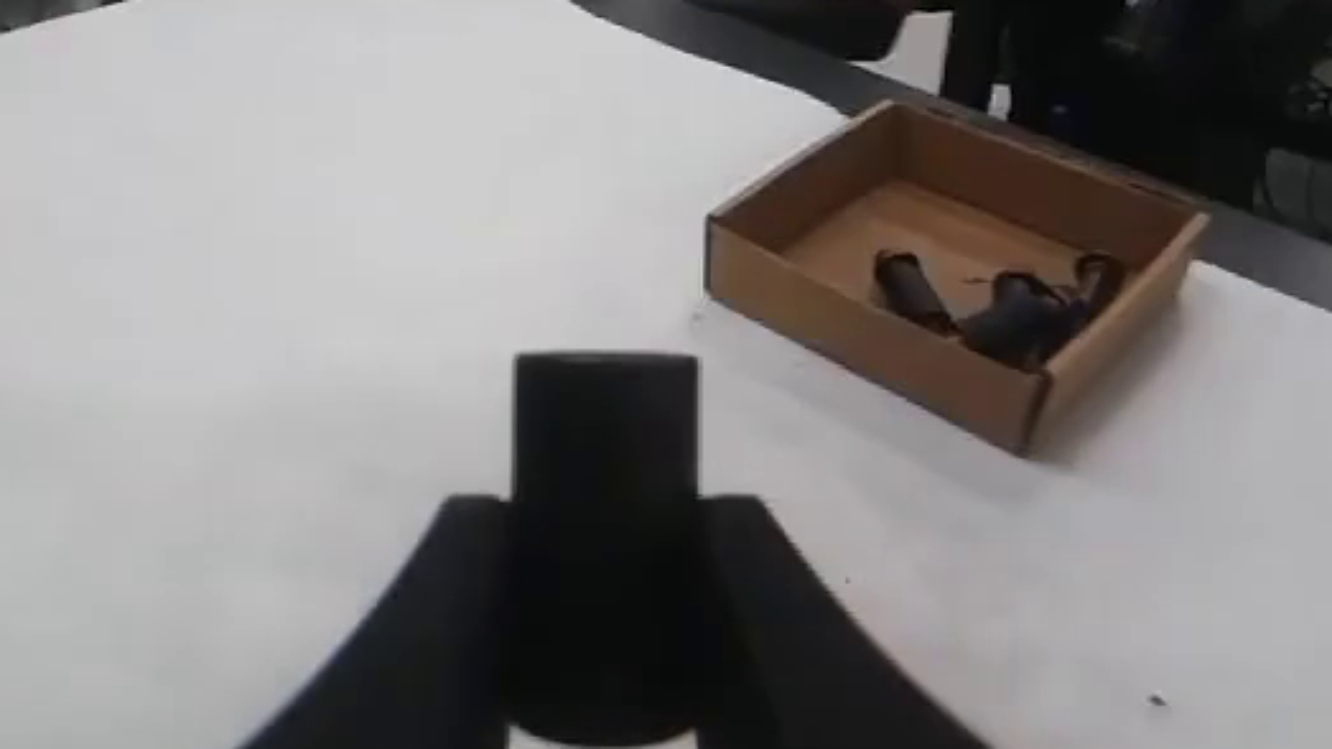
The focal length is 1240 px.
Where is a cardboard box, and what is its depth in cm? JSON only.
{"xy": [808, 284], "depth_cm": 49.8}
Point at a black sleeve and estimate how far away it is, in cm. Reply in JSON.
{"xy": [607, 518], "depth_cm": 10.8}
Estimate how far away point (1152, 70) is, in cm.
167.6
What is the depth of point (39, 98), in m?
0.69
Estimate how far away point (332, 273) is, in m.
0.55
